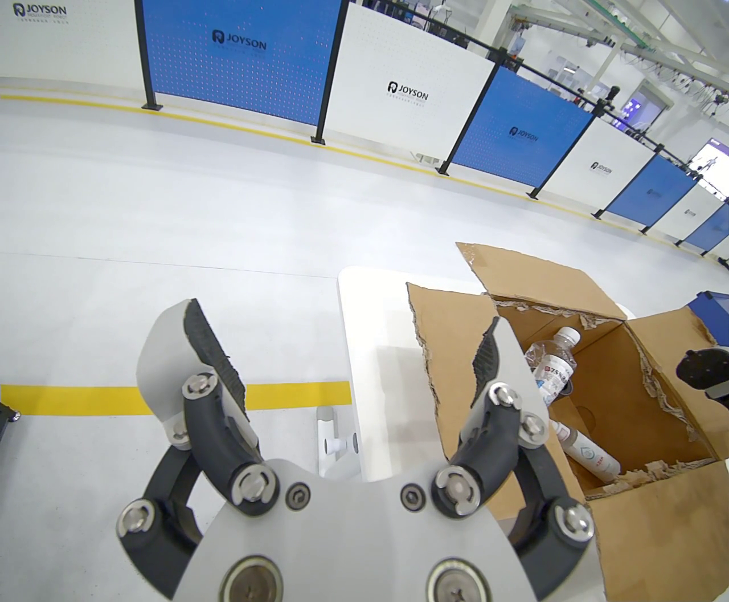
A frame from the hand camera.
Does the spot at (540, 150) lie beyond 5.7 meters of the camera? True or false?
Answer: False
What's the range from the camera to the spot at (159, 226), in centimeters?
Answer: That's 137.6 centimeters.
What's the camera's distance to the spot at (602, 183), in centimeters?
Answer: It's roughly 316.4 centimeters from the lens.
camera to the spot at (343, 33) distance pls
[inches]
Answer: It's roughly 80.2 inches from the lens.
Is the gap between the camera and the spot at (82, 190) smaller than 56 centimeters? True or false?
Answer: False
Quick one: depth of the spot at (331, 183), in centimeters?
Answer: Somewhere near 217.1 centimeters.
